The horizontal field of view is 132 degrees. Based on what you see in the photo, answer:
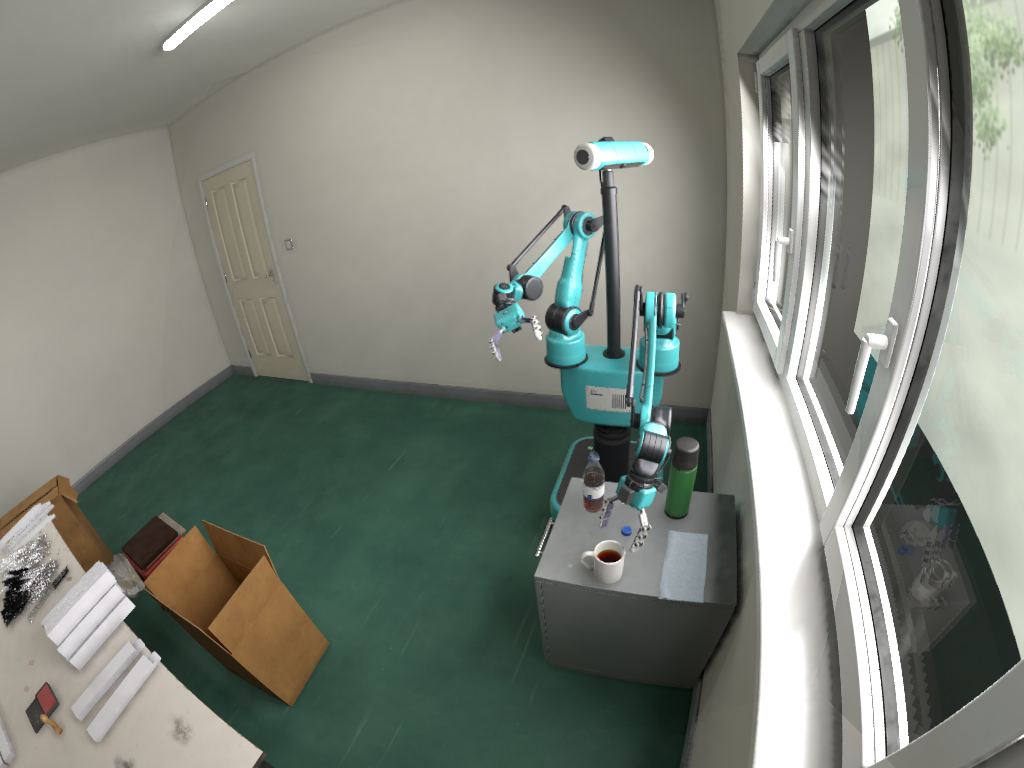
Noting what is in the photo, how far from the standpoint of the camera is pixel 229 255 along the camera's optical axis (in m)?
3.323

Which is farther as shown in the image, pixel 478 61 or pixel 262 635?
pixel 478 61

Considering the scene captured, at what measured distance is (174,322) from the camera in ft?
11.076

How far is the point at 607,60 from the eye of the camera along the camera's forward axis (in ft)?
5.820

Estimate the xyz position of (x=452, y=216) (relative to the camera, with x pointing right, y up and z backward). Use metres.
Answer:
(-0.353, 0.994, -2.500)

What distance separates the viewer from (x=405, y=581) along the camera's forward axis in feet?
5.984

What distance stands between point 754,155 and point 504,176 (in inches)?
53.39

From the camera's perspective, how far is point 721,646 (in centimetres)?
105.8

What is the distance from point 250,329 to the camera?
3701 mm

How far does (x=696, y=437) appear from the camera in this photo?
2.483 m

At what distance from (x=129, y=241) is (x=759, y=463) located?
461.2cm

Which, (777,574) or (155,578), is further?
(155,578)

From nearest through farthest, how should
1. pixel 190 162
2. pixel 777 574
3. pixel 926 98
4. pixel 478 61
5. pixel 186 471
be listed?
1. pixel 926 98
2. pixel 777 574
3. pixel 478 61
4. pixel 186 471
5. pixel 190 162

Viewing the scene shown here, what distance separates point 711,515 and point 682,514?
10.1cm

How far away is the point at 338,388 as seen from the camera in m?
3.537

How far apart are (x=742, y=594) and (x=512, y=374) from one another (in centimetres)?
213.2

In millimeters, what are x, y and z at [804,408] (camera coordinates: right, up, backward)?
(772, -65, -1000)

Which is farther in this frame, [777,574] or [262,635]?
[262,635]

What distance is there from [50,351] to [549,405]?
4.030m

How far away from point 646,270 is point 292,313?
2.776 metres

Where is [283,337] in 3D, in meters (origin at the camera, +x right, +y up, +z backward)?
(-2.017, 0.410, -3.565)

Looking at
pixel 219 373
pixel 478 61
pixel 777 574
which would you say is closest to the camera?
pixel 777 574

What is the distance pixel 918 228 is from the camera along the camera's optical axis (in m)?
0.374
